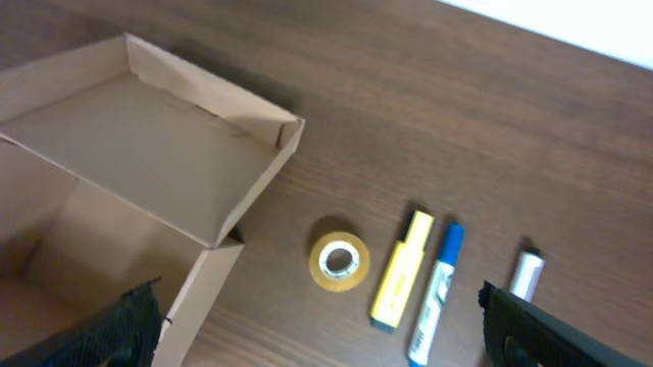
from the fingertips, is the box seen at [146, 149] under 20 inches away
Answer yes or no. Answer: Yes
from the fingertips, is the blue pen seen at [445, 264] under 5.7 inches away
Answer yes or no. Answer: No
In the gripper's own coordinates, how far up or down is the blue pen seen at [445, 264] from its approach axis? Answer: Down 5.0 inches
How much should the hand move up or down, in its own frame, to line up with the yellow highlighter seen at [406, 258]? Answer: Down 4.9 inches
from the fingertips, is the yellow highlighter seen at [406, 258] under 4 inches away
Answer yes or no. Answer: No
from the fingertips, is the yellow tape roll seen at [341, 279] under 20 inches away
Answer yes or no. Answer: Yes
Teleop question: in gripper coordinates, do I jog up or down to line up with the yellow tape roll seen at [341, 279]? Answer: Down
